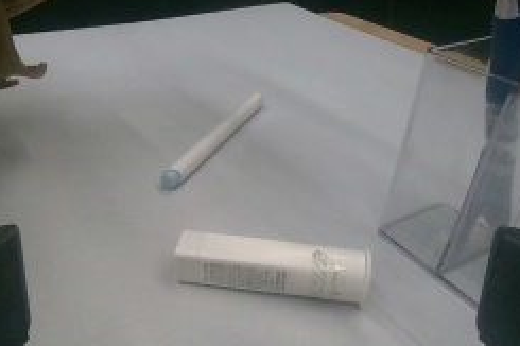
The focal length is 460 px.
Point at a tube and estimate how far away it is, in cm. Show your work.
Location: (270, 266)
Endpoints: (174, 256), (370, 277)
Size in the image = √((370 - 174)² + (277 - 256)²) = 197 px
Actual size ≈ 8.8 cm
Distance = focal length × actual size / size in the image = 460 × 8.8 / 197 = 20.5 cm
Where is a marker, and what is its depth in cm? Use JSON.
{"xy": [213, 141], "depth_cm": 32.5}
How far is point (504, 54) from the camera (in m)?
0.169
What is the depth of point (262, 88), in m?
0.429
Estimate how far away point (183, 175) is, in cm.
29.4
